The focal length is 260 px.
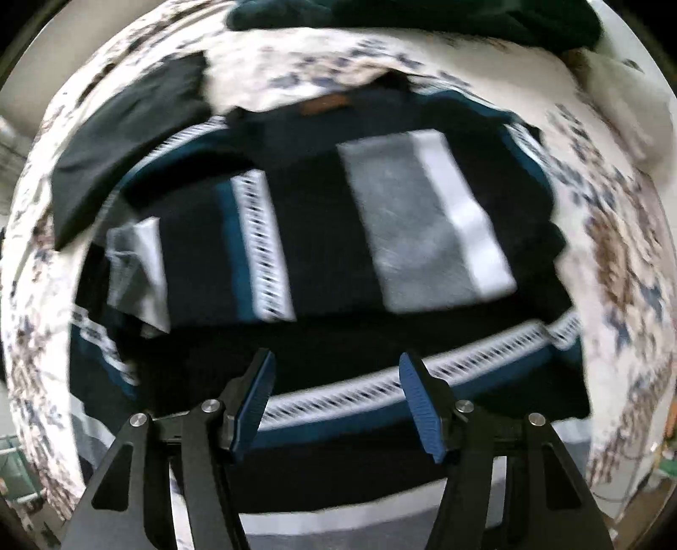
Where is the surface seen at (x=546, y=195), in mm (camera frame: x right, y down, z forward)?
(202, -89, 175)

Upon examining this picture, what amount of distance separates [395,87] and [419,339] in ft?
0.897

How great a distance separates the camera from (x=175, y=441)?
61mm

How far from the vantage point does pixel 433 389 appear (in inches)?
3.36

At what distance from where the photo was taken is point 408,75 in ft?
0.728

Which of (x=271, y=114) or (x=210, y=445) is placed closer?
(x=210, y=445)

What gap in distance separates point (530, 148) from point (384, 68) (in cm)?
19.3

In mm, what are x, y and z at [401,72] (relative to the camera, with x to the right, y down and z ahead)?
(80, -258, 222)

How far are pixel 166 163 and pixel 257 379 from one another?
24.3 centimetres

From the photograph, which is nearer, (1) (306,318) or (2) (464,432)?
(2) (464,432)

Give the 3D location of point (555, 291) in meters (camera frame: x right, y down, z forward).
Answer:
(0.192, 0.002, 0.166)

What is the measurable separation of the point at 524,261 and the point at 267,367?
0.211m

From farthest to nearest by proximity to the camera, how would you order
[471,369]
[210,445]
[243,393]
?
[471,369]
[243,393]
[210,445]

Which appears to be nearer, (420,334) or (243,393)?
(243,393)

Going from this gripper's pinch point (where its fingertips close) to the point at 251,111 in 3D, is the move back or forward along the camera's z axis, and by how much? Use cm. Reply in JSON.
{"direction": "forward", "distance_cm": 10.3}

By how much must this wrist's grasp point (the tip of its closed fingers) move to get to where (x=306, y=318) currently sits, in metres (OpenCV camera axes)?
(-0.022, -0.015, 0.062)

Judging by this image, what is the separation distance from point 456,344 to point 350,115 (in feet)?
0.777

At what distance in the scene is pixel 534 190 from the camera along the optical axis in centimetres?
18.0

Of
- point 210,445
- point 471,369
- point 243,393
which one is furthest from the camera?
point 471,369

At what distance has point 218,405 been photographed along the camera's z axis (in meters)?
0.073

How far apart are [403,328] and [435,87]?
277mm

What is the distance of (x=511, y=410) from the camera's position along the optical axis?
16.2cm

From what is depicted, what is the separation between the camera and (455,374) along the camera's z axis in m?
0.174

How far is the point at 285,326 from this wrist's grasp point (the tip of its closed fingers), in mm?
73

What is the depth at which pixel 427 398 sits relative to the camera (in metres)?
0.081

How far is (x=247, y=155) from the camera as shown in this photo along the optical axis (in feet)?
0.714

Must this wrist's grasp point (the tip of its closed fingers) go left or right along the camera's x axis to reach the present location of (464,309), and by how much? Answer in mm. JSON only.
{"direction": "right", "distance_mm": 101}
